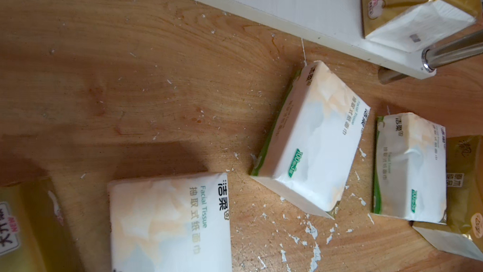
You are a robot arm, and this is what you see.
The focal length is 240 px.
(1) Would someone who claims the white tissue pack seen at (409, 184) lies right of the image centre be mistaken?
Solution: No
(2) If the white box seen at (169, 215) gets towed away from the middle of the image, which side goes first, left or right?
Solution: Left
